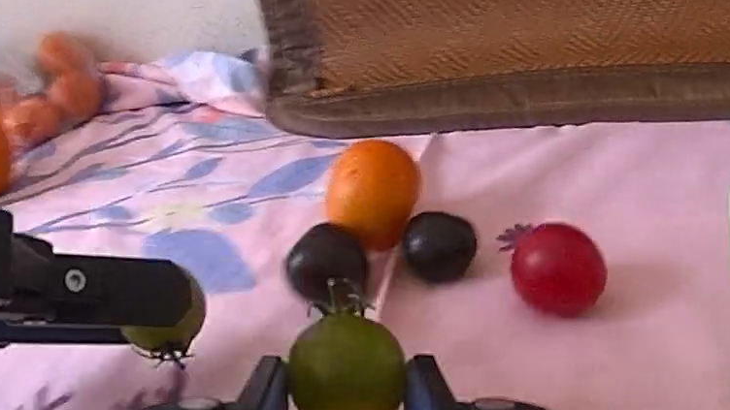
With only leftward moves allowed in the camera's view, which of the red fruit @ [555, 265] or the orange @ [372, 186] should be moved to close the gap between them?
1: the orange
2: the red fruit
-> 2
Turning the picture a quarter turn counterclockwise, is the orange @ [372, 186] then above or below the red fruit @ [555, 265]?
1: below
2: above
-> 1
